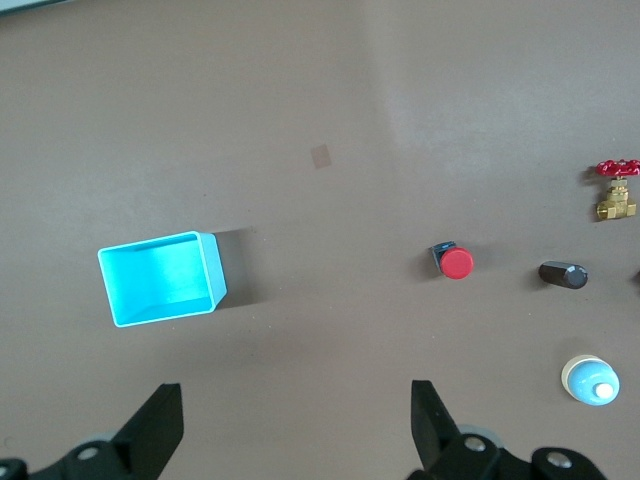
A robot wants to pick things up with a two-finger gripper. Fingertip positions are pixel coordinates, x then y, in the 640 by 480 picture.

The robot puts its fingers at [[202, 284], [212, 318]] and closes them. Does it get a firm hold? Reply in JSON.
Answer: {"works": false, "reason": "off_balance"}

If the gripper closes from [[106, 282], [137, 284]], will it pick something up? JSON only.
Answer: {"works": true}

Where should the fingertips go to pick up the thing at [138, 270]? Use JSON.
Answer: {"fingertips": [[158, 298], [184, 325]]}

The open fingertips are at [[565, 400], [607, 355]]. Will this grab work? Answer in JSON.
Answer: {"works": true}

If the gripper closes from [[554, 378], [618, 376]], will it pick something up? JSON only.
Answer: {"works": true}

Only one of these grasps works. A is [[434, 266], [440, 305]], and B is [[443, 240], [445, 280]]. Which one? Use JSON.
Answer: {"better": "B", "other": "finger_hits_object"}

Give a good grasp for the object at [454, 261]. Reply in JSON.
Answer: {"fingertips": [[438, 279], [463, 239]]}

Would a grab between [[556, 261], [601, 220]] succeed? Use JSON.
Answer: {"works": false, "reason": "finger_hits_object"}

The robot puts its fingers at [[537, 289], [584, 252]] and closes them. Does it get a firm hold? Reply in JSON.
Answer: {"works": true}

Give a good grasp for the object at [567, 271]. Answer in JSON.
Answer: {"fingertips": [[555, 292], [570, 255]]}

